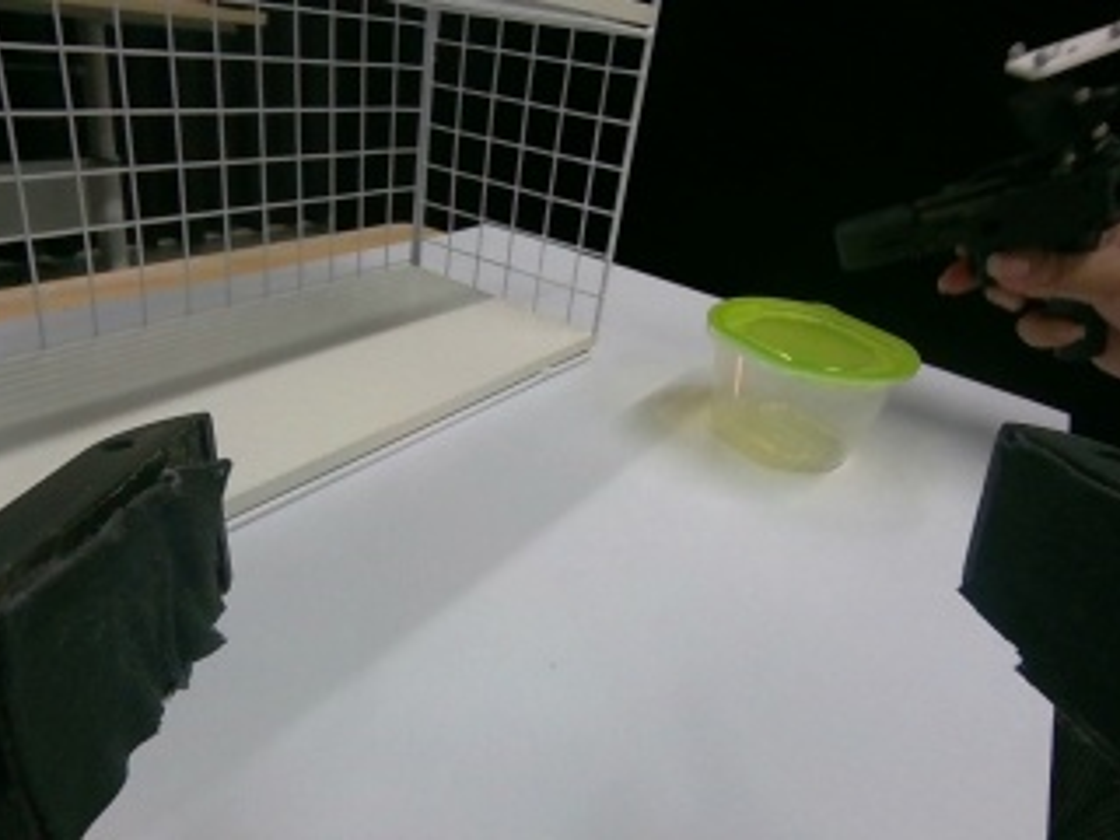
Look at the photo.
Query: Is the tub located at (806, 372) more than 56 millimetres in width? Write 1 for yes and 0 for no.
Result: 1
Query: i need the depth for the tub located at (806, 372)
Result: It's 345 millimetres away.
